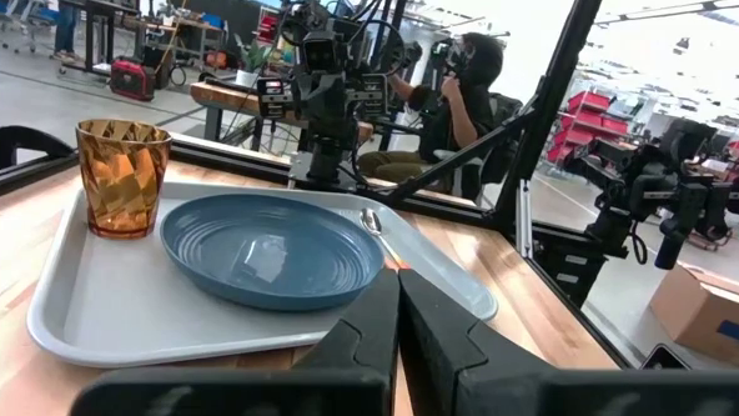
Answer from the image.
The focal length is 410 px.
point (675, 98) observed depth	451.3 cm
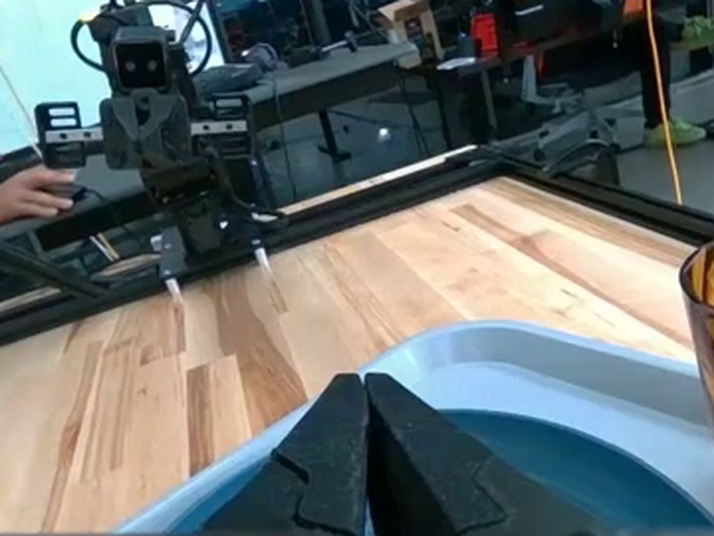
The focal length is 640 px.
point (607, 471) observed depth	27.8 cm
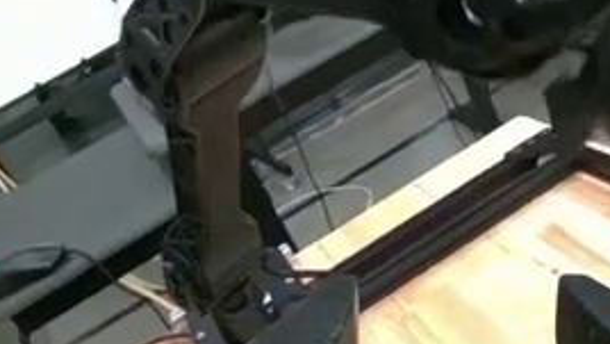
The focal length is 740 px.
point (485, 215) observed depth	73.3 cm
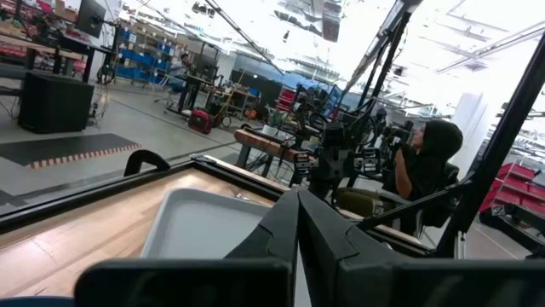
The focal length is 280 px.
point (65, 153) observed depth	260.0 cm
